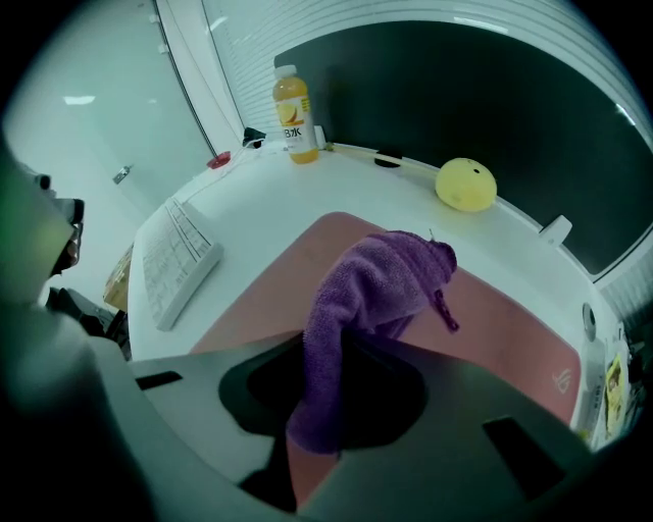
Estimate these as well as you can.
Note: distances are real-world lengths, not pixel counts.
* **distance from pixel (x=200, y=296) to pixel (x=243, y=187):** 10 inches
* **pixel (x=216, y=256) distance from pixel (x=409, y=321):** 9 inches
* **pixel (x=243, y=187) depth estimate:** 12 inches
